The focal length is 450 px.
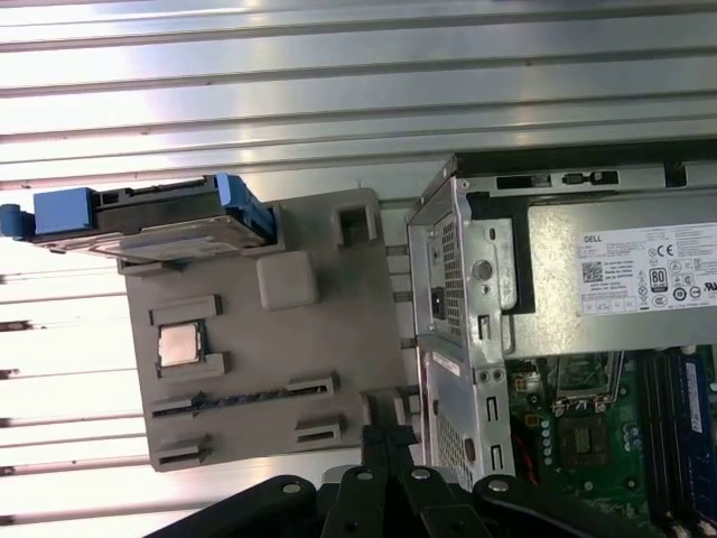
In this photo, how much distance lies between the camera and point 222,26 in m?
0.384

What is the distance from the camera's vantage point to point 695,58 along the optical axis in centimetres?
39.2

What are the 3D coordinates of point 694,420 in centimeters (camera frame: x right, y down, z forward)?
(26.5, 11.4, 34.5)

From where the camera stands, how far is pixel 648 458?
35.7 cm

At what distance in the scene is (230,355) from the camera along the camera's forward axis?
365 millimetres

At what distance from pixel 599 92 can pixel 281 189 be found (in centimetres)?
29.4

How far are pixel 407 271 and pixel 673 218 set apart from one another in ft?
0.651

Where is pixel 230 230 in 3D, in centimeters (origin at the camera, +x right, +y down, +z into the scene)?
(-7.2, -2.6, 25.3)

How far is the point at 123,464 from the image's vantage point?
0.368m

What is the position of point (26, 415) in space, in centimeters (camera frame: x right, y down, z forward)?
(-27.8, 11.7, 36.9)

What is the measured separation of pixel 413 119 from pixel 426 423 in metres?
0.254

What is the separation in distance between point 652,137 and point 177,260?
41.9 centimetres

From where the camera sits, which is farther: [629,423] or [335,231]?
[629,423]

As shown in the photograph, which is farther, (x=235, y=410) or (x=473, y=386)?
(x=235, y=410)

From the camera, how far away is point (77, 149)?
379mm

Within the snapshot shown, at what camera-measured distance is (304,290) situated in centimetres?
23.1

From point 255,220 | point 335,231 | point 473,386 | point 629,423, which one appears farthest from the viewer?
point 629,423

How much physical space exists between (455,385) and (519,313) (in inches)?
2.20

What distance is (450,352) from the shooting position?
0.257 metres

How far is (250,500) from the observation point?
0.100 metres

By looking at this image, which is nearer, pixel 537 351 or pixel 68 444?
pixel 537 351

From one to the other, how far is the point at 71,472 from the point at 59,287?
15.6 cm

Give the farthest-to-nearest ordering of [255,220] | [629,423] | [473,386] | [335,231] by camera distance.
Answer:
[629,423] → [335,231] → [255,220] → [473,386]
